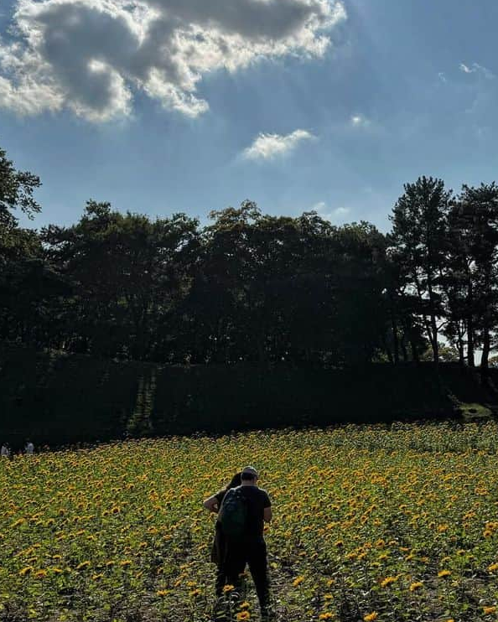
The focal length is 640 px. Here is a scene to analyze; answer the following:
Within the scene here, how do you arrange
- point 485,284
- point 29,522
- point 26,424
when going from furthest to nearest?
1. point 485,284
2. point 26,424
3. point 29,522

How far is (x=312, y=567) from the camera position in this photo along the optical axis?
841 cm

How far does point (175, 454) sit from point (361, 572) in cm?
1550

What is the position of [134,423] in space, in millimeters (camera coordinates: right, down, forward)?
(-5806, 5679, 34421)

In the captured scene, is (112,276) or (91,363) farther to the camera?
(112,276)

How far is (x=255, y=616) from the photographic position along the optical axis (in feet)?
23.8

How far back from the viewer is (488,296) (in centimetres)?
4080

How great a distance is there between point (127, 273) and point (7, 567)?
45683 mm

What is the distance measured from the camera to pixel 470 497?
11.1 metres

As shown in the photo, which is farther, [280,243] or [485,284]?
[280,243]

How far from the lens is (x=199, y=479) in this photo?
1589 cm

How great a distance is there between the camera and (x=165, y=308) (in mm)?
60558

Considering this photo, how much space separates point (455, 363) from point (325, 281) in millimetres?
13316

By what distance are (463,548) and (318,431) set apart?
72.5ft

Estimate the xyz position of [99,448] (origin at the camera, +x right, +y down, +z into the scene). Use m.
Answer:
(-5.89, 5.35, 26.87)

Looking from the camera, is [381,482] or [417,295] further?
[417,295]

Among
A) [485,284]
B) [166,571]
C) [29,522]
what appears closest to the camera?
[166,571]

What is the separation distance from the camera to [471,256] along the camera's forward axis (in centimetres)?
4210

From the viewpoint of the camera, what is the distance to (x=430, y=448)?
23.3 meters

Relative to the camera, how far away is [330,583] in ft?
24.7

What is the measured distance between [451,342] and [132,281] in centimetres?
2596

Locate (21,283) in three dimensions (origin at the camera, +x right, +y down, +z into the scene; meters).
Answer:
(-19.73, -2.59, 57.58)

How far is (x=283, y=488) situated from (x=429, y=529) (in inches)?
187
